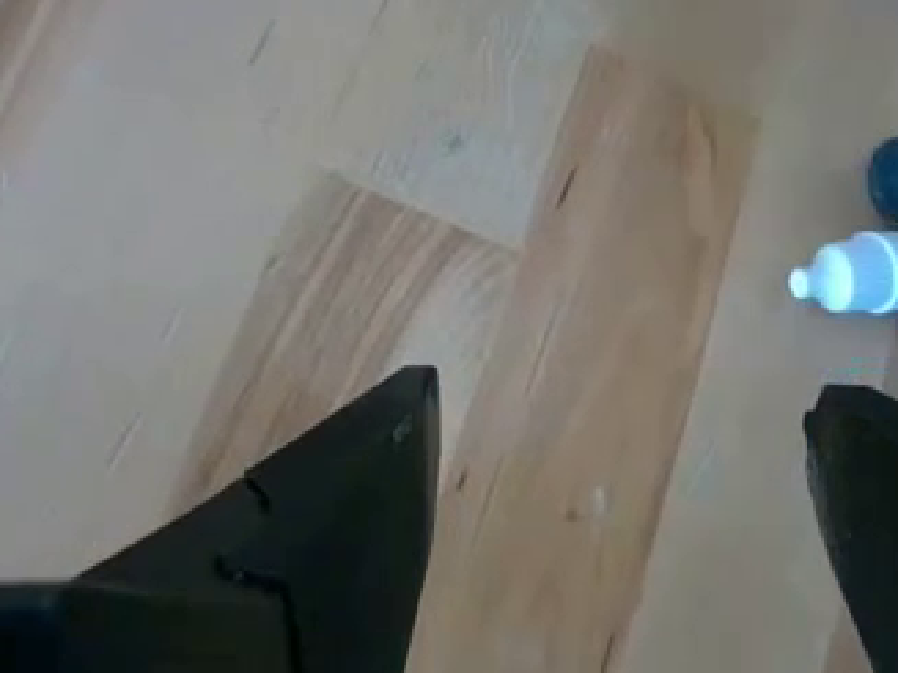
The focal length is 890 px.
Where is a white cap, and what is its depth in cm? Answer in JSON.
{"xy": [863, 276], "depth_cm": 18.3}
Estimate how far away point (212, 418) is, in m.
0.152
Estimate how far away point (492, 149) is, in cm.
17.7
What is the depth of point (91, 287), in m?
0.150
